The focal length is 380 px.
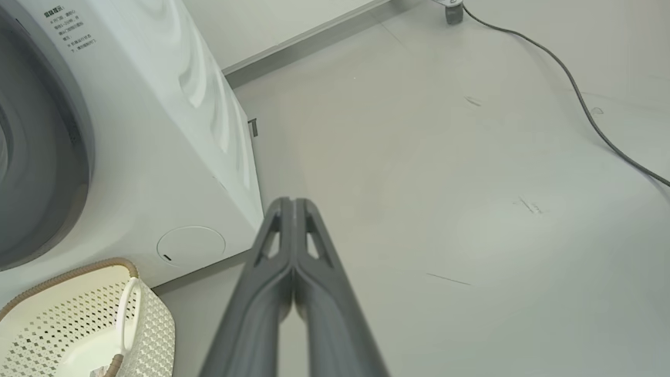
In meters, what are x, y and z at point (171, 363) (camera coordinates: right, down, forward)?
(-0.241, 0.258, 0.527)

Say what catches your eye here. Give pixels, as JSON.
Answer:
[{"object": "cable", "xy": [633, 164]}]

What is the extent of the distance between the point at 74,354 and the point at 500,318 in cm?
67.3

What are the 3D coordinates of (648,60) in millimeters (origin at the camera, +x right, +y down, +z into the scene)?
(545, -224, 744)

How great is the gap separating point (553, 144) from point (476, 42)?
1.248 ft

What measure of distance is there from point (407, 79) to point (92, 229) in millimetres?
725

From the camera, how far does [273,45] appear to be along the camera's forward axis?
1.044 meters

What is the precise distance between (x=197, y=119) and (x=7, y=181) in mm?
253

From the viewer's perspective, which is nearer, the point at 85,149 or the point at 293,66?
the point at 85,149

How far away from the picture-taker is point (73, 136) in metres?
0.377

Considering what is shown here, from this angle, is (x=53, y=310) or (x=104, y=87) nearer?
(x=104, y=87)

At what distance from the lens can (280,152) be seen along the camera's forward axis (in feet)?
2.815

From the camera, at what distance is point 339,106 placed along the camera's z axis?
0.918m

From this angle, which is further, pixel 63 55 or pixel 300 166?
pixel 300 166

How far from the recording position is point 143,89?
1.342 ft

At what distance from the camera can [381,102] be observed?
0.880 meters

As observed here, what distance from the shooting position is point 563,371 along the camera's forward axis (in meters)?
0.441

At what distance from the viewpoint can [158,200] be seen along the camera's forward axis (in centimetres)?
51.1
